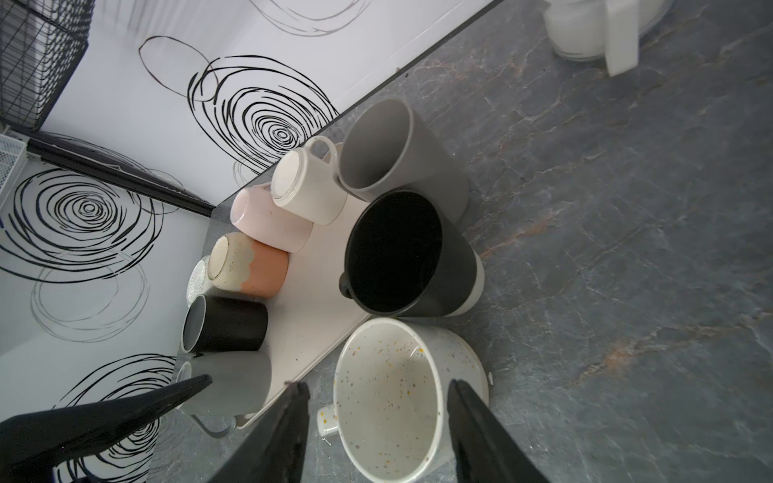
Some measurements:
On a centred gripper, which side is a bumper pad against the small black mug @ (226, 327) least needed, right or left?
right
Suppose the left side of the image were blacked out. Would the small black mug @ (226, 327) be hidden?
yes
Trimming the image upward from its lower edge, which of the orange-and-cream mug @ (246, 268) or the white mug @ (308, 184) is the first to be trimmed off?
the orange-and-cream mug
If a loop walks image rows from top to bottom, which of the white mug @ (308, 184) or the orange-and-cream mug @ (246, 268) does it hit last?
the orange-and-cream mug
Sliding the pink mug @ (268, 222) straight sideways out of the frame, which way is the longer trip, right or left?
right
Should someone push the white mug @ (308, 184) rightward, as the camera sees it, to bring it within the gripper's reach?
yes
